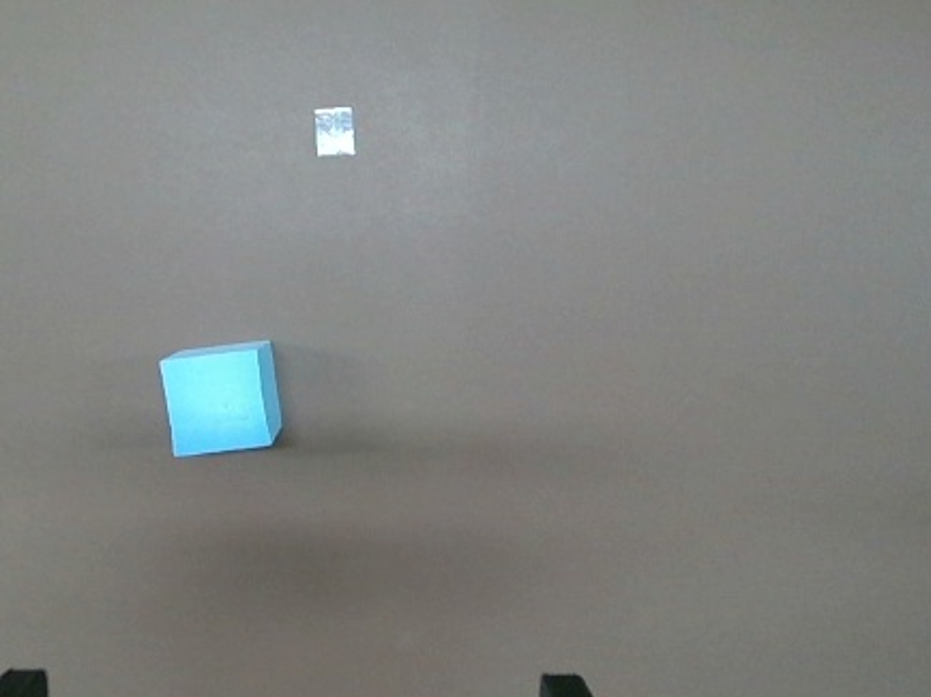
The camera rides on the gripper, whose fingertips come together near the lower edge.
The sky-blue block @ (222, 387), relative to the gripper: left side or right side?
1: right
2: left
2
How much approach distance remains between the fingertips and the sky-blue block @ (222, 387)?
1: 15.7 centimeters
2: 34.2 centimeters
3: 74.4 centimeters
2
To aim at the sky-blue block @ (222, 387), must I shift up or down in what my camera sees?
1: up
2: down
1
